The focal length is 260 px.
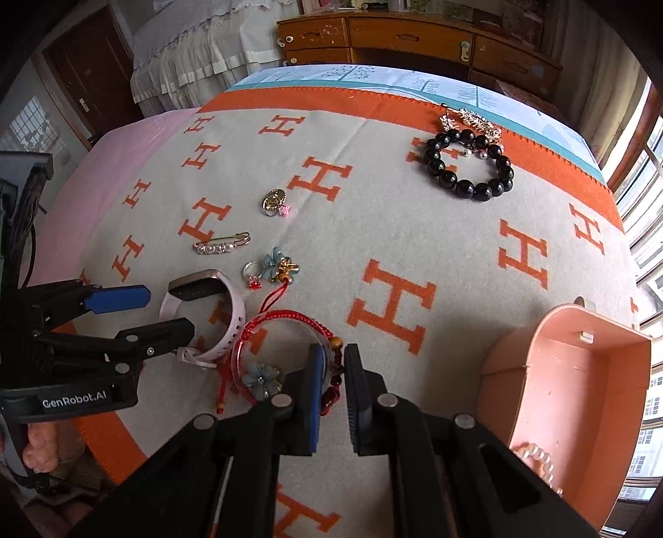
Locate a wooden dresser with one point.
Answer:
(414, 36)

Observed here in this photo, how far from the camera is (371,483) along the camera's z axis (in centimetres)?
10.5

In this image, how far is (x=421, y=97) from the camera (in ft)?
0.82

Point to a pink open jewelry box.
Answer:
(576,397)

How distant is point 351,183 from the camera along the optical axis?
7.46 inches

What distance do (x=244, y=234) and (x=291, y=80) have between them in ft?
1.12

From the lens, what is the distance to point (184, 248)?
0.19 metres

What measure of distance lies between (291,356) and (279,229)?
0.300ft

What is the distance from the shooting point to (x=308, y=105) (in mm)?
261

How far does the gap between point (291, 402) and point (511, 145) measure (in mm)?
307

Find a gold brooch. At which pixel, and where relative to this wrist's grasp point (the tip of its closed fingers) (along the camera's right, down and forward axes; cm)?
[469, 119], offset (15.2, -22.2, 7.9)

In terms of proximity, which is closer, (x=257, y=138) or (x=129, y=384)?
(x=129, y=384)

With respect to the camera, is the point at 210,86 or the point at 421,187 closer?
the point at 421,187

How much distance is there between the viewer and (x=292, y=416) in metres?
0.07

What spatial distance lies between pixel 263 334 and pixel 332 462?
86 millimetres

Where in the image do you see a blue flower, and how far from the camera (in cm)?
[262,380], 13.2 cm

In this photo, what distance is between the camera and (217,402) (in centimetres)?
13.3

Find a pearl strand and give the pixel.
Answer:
[535,458]

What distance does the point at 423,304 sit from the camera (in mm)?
142

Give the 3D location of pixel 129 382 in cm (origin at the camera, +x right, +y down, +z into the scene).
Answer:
(-8.6, 4.2, 7.6)

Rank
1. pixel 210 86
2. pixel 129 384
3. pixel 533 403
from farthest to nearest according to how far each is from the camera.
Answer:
pixel 210 86, pixel 533 403, pixel 129 384

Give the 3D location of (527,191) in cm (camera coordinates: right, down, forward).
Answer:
(17.7, -8.5, 16.7)

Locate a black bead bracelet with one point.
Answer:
(471, 164)
